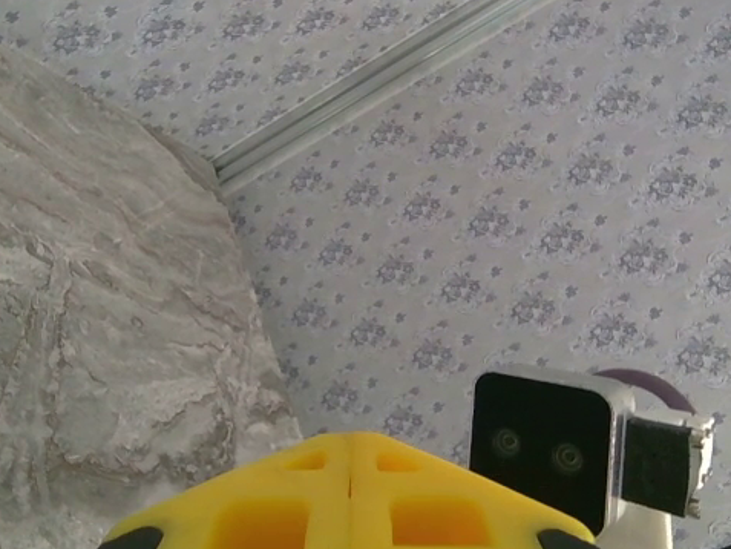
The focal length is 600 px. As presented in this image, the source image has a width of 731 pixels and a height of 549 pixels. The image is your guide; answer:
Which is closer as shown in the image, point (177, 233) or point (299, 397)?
point (177, 233)

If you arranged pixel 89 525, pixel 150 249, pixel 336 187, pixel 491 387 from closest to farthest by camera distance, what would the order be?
1. pixel 491 387
2. pixel 89 525
3. pixel 150 249
4. pixel 336 187

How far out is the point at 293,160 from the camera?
2.786ft

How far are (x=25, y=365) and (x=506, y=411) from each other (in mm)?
346

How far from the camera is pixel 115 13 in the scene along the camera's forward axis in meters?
0.567

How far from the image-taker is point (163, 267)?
0.595 m

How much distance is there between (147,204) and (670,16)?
0.634 meters

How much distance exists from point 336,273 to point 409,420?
20.9 centimetres

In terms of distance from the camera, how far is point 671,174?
2.200 feet

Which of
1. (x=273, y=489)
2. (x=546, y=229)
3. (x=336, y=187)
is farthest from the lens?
(x=336, y=187)

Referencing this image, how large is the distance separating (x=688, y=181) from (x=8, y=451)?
679mm

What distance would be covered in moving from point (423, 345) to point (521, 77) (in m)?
0.356

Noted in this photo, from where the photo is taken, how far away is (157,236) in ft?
2.003

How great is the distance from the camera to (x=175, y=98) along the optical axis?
2.335ft

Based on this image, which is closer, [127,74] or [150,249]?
[150,249]

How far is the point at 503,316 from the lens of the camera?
0.712 meters

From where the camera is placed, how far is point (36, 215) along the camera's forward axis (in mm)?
464

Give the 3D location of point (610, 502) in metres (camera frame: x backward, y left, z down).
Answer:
(-0.161, -0.063, 0.059)

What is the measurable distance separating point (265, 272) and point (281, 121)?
211 mm

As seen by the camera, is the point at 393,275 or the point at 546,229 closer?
the point at 546,229

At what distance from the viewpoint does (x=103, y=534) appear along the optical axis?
0.395m

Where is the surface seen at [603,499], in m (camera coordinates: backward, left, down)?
(-0.161, -0.061, 0.058)

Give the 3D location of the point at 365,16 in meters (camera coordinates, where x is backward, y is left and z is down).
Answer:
(-0.710, 0.000, -0.312)
